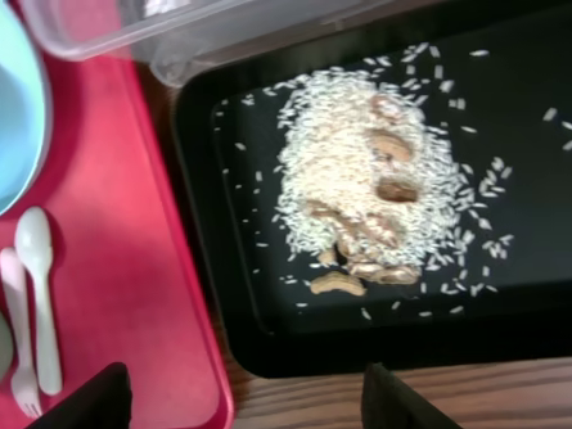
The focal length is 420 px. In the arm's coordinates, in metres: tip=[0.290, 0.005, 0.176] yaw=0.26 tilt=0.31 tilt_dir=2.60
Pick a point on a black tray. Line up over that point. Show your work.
Black tray: pixel (571, 62)
Going straight down, the gripper lands at: (309, 228)
Gap right in the image ≈ 0.133 m
Gap up in the image ≈ 0.095 m
Image right, in the arm's axes = (cos(yaw), sin(yaw)) = (cos(0.26), sin(0.26)) = (0.966, 0.257)
Image up, in the arm's axes = (-sin(yaw), cos(yaw)) = (-0.257, 0.966)
Move = gap right × image right + gap up × image up = 0.133 × (0.966, 0.257) + 0.095 × (-0.257, 0.966) = (0.104, 0.126) m
Goal = tip + move = (0.290, 0.005) + (0.104, 0.126) = (0.394, 0.131) m
Distance to move = √(0.104² + 0.126²) = 0.163 m
Lined up already (within 0.02 m)? 0.163 ≥ 0.02, so no
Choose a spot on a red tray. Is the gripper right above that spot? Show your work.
Red tray: pixel (127, 301)
Going straight down, the gripper lands at: (309, 228)
Gap right in the image ≈ -0.134 m
Gap up in the image ≈ -0.064 m
Image right, in the arm's axes = (cos(yaw), sin(yaw)) = (cos(0.26), sin(0.26)) = (0.966, 0.257)
Image up, in the arm's axes = (-sin(yaw), cos(yaw)) = (-0.257, 0.966)
Move = gap right × image right + gap up × image up = -0.134 × (0.966, 0.257) + (-0.064) × (-0.257, 0.966) = (-0.113, -0.096) m
Goal = tip + move = (0.290, 0.005) + (-0.113, -0.096) = (0.177, -0.091) m
Distance to move = √((-0.113)² + (-0.096)²) = 0.148 m
Lined up (within 0.02 m)? 0.148 ≥ 0.02, so no
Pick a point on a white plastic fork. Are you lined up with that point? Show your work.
White plastic fork: pixel (13, 275)
Going straight down, the gripper lands at: (309, 228)
Gap right in the image ≈ -0.231 m
Gap up in the image ≈ -0.050 m
Image right, in the arm's axes = (cos(yaw), sin(yaw)) = (cos(0.26), sin(0.26)) = (0.966, 0.257)
Image up, in the arm's axes = (-sin(yaw), cos(yaw)) = (-0.257, 0.966)
Move = gap right × image right + gap up × image up = -0.231 × (0.966, 0.257) + (-0.050) × (-0.257, 0.966) = (-0.210, -0.108) m
Goal = tip + move = (0.290, 0.005) + (-0.210, -0.108) = (0.080, -0.103) m
Distance to move = √((-0.210)² + (-0.108)²) = 0.236 m
Lined up (within 0.02 m)? 0.236 ≥ 0.02, so no
